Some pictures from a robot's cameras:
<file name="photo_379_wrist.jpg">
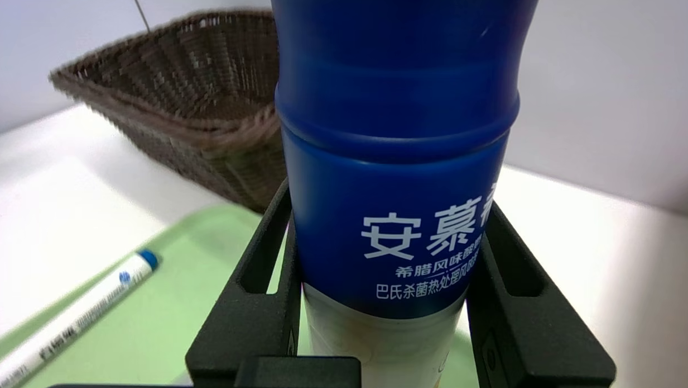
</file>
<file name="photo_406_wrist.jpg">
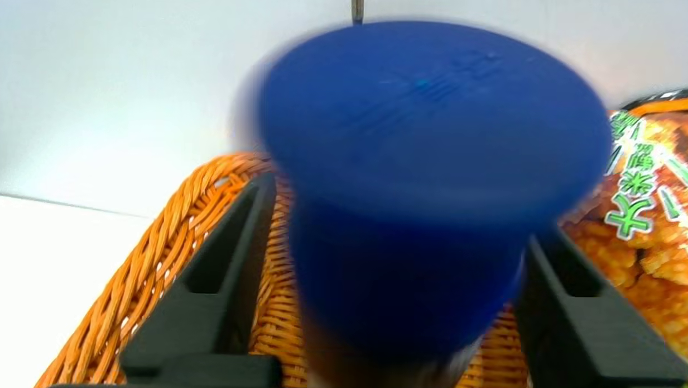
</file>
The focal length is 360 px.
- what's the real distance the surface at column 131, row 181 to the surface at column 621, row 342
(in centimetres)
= 28.2
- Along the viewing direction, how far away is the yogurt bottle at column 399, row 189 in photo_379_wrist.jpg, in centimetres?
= 6.7
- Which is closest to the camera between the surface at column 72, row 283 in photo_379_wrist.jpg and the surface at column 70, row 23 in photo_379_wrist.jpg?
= surface at column 72, row 283 in photo_379_wrist.jpg
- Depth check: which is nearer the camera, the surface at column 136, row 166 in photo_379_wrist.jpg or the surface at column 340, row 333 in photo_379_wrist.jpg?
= surface at column 340, row 333 in photo_379_wrist.jpg
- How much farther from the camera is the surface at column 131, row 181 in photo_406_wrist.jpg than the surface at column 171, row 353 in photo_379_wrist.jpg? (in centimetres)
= 5.2
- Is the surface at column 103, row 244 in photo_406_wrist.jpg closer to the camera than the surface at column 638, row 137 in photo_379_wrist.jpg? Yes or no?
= no
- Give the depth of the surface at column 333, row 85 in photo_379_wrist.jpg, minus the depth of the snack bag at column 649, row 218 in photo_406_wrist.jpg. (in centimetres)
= -4.7
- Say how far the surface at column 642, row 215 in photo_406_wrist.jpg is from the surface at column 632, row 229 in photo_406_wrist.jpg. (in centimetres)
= 0.5
